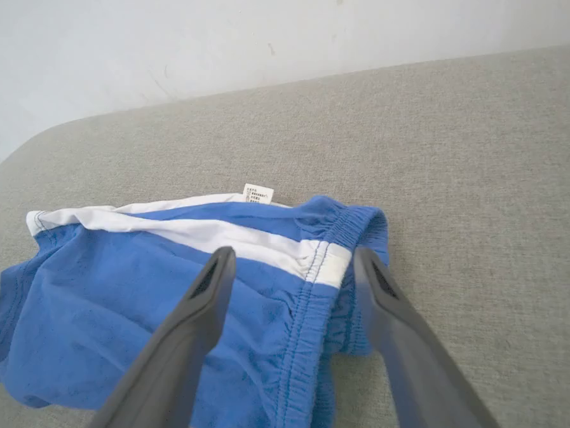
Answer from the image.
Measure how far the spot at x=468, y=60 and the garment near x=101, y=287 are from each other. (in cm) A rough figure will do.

41 centimeters

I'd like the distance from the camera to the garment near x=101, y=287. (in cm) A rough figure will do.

23 centimeters

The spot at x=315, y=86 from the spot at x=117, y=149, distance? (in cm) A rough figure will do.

27 centimeters

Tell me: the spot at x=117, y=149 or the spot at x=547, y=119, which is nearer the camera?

The spot at x=547, y=119

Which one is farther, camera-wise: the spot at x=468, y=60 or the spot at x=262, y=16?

The spot at x=262, y=16

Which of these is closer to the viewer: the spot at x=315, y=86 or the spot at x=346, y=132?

The spot at x=346, y=132

